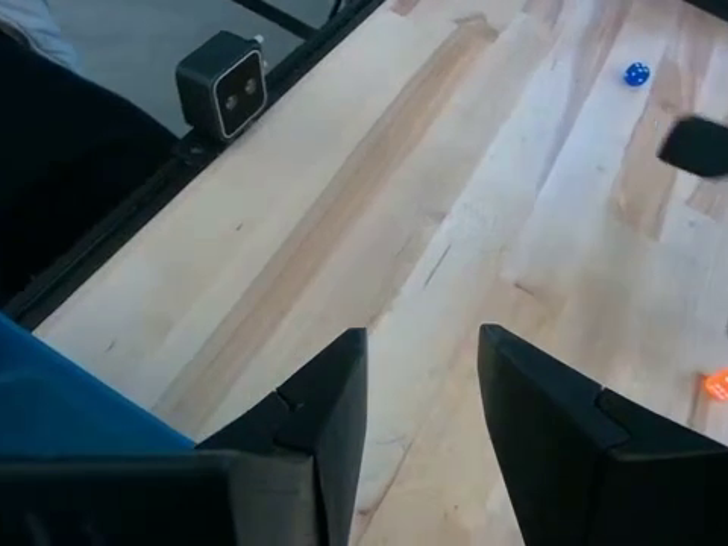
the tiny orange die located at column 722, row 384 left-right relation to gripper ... Right
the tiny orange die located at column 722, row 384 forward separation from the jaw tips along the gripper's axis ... 15.2 cm
